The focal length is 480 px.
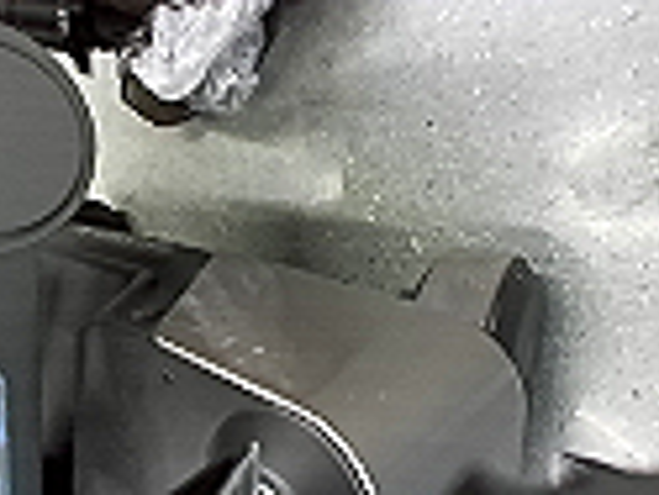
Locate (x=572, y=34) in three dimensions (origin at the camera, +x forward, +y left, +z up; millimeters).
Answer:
(343, -177, 157)

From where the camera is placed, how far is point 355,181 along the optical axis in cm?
47.4

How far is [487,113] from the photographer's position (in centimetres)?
38.8

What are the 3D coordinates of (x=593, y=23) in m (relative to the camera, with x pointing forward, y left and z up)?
(0.334, -0.188, 0.160)

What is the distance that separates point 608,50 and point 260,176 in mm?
355

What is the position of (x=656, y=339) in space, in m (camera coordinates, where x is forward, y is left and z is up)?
(0.345, -0.241, -0.068)

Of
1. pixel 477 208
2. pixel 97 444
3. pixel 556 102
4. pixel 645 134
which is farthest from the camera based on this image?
pixel 477 208

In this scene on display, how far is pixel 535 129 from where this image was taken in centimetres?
36.9

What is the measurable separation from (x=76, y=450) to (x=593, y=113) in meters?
0.418

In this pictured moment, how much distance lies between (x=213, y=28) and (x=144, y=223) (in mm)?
361

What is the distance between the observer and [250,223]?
1.872ft

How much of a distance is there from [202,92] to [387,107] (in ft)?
0.586

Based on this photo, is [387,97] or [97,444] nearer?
[97,444]

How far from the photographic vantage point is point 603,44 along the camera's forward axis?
1.091 feet

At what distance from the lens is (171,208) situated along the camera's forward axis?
654 millimetres

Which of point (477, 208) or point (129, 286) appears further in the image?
point (477, 208)

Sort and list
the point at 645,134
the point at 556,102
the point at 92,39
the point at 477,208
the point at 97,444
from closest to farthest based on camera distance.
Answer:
the point at 97,444 < the point at 645,134 < the point at 556,102 < the point at 477,208 < the point at 92,39

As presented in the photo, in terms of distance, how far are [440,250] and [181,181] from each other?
14.44 inches

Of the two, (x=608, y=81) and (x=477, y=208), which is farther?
(x=477, y=208)

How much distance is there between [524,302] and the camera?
0.318 m

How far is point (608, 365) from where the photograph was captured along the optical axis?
36.7 cm

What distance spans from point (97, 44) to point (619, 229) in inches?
19.91

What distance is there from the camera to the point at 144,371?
26.6cm
